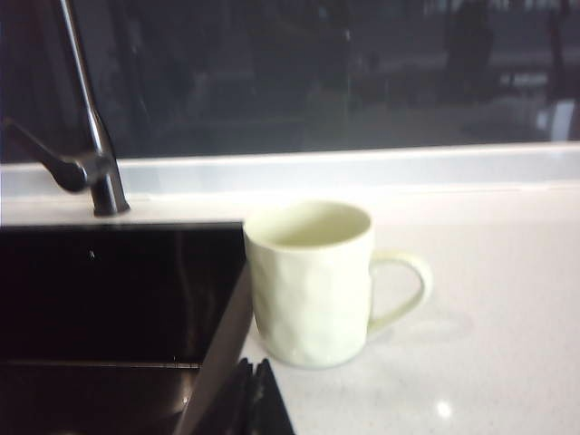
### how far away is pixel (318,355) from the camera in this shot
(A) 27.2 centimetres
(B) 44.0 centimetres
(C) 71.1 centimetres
A

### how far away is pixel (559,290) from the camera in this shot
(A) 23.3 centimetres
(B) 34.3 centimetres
B

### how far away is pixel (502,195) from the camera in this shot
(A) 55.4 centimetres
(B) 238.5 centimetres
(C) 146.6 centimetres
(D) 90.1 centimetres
A

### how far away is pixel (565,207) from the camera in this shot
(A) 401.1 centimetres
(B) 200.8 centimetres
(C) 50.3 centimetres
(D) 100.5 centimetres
C

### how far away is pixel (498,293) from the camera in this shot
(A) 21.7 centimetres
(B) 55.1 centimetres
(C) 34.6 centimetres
C

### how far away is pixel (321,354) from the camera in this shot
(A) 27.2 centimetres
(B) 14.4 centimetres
A

